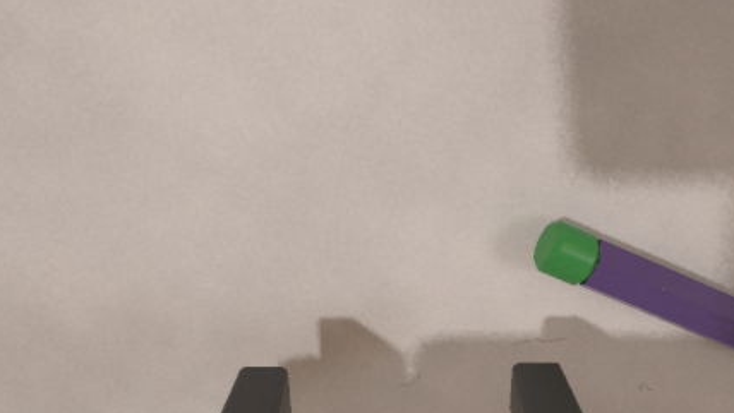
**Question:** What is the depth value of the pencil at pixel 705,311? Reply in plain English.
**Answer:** The pencil at pixel 705,311 sits about 12.6 centimetres away.

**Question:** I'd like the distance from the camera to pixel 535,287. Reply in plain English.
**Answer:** Its depth is about 13.7 centimetres.

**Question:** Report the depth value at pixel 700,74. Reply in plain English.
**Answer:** Somewhere near 11.7 centimetres.

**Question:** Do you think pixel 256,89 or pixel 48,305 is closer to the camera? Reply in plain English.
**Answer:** Pixel 256,89 is nearer the lens.

